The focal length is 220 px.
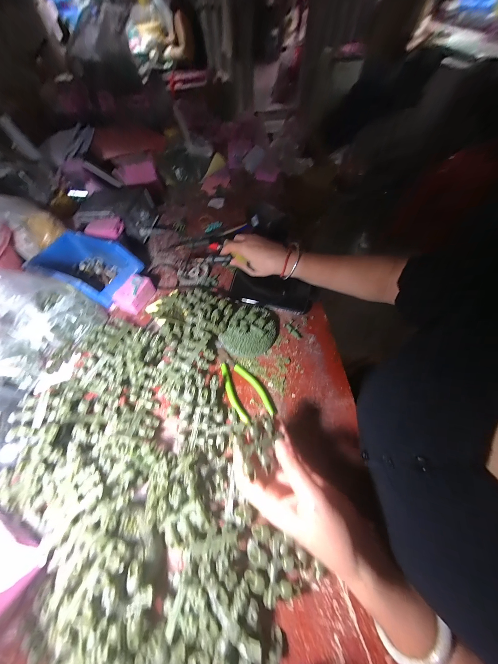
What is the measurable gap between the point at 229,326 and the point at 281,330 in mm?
104

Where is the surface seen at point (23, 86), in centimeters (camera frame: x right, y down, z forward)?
(-71.0, -77.4, 70.3)

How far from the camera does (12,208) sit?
1.558 feet

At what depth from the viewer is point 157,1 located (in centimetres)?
157.7

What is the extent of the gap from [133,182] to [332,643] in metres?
0.963

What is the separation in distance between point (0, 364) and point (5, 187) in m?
0.469

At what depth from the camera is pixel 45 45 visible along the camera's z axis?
1400 mm

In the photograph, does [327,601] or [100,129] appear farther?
[100,129]

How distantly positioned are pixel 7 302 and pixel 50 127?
0.876m

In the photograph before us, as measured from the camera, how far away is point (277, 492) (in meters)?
0.220

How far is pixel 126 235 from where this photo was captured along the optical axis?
1.730 ft

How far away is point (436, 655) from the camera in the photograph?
0.588ft

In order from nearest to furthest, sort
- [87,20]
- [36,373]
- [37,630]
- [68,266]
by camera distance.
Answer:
[37,630] < [36,373] < [68,266] < [87,20]

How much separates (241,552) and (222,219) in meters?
0.678

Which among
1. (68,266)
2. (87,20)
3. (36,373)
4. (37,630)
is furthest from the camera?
(87,20)

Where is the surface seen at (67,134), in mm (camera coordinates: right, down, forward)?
(-502, -547, 618)

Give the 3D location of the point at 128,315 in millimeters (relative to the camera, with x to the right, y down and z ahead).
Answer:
(-243, -33, 450)

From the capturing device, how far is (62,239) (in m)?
0.481

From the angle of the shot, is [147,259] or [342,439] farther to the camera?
[147,259]

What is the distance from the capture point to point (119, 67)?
695 mm

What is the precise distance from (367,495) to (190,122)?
1.306 meters

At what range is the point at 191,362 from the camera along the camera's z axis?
0.360 metres

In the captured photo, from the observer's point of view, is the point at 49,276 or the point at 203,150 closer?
the point at 49,276
